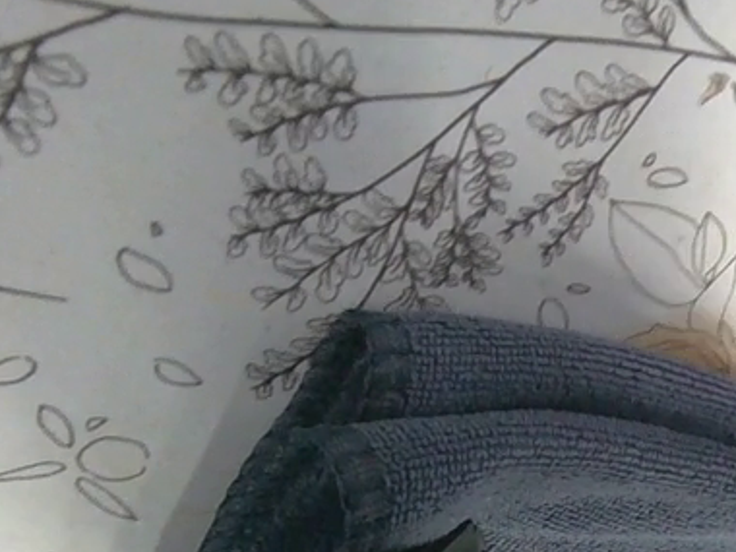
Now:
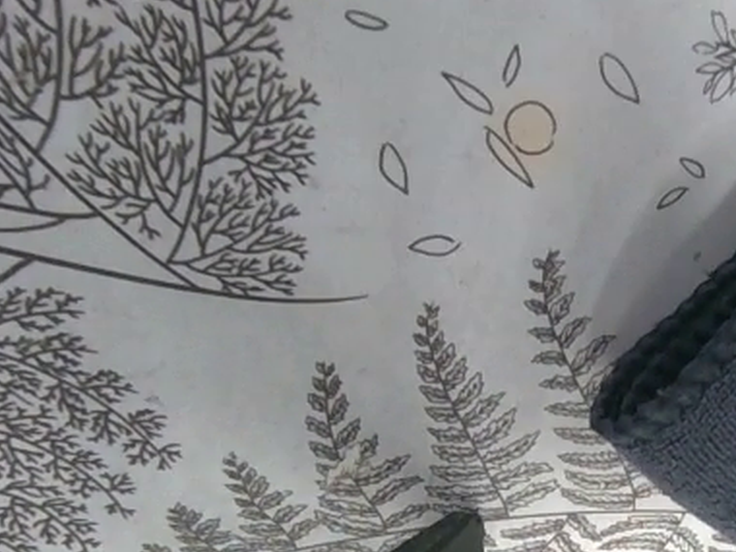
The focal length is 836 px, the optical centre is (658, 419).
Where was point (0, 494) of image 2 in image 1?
out of view
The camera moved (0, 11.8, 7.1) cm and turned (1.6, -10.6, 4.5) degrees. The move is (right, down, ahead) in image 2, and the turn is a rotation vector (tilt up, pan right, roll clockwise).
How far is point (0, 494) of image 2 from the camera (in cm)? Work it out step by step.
Same point in image 1: out of view, so can't triangulate
Depth ≈ 11.7 cm
